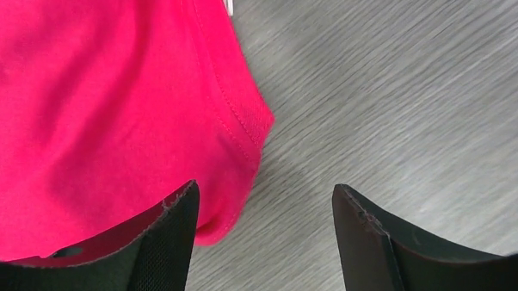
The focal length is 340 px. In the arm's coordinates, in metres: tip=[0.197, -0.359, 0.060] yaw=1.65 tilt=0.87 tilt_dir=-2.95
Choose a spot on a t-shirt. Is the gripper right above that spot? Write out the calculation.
T-shirt: pixel (131, 98)
Going straight down, the gripper lands at: (279, 180)
Error right in the image ≈ -0.086 m
Error up in the image ≈ 0.048 m
Image right, in the arm's axes = (cos(yaw), sin(yaw)) = (cos(1.65), sin(1.65)) = (-0.079, 0.997)
Image up, in the arm's axes = (-sin(yaw), cos(yaw)) = (-0.997, -0.079)
Move = error right × image right + error up × image up = -0.086 × (-0.079, 0.997) + 0.048 × (-0.997, -0.079) = (-0.041, -0.090) m
New position = tip + move = (0.197, -0.359) + (-0.041, -0.090) = (0.156, -0.449) m
Distance to move = √((-0.041)² + (-0.090)²) = 0.099 m
Lined up (within 0.02 m)? 0.099 ≥ 0.02, so no
